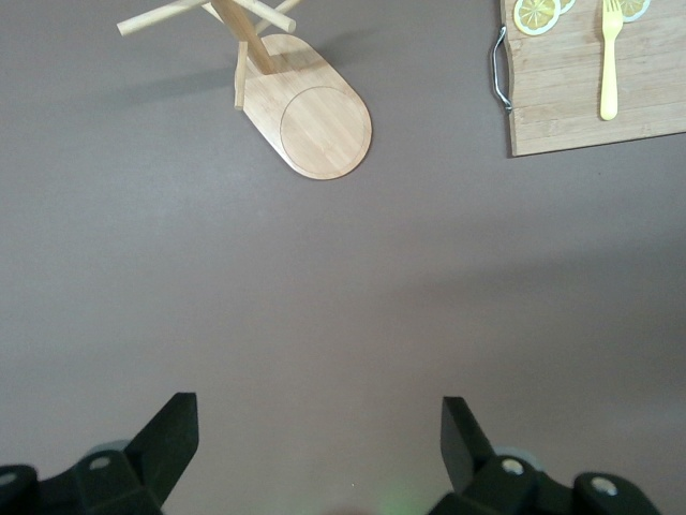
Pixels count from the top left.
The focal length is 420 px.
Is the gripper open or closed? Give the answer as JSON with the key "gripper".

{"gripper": "open"}

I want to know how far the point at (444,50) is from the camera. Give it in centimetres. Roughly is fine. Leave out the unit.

58

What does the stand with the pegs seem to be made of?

It seems to be made of light-coloured wood.

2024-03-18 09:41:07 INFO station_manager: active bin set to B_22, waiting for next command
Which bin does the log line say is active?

The active bin is B_22.

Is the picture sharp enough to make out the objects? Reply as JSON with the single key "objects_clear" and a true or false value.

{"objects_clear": true}

